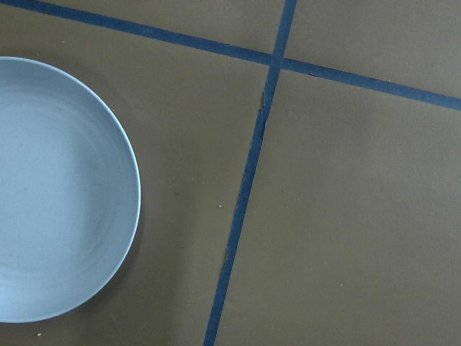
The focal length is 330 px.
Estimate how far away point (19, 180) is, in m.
0.30
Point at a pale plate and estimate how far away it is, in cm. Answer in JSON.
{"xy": [70, 187], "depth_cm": 30.5}
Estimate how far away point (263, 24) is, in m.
0.30
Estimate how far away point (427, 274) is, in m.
0.32
